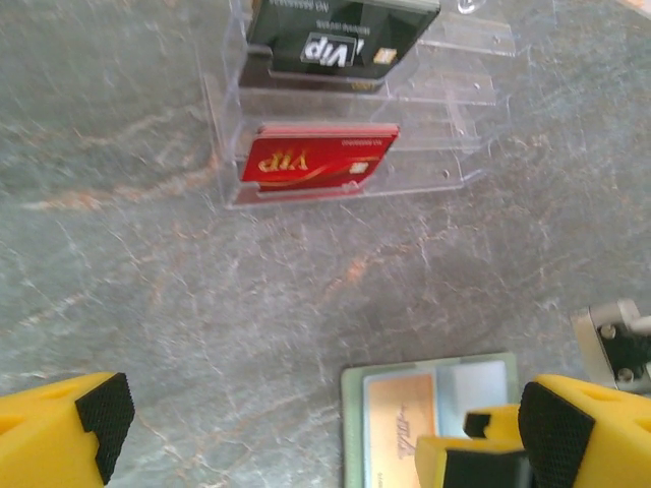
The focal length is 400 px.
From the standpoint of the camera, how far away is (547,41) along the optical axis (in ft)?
1.346

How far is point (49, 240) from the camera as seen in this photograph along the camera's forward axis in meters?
0.191

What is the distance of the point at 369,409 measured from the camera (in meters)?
0.251

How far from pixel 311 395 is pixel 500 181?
0.243m

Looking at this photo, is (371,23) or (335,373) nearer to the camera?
(371,23)

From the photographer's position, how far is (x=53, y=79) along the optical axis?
20.1cm

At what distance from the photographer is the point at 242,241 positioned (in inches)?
9.25

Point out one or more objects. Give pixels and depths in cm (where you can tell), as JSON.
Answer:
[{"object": "black card", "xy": [341, 36], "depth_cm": 18.8}, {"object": "red card", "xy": [319, 164], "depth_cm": 22.9}, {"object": "clear acrylic tray", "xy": [448, 133]}]

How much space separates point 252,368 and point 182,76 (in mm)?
174

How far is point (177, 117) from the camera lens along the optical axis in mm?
227

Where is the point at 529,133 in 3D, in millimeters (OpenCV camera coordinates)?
(197, -105, 375)

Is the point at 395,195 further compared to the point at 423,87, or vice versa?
the point at 423,87

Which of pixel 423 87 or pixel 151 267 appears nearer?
pixel 151 267

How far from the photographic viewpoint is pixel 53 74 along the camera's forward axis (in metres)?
0.201

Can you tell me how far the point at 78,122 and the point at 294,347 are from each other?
0.169 m

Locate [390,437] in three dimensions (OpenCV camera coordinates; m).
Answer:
(0.044, 0.123, 0.254)

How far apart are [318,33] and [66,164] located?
0.140m

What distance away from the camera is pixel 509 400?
31.5 centimetres
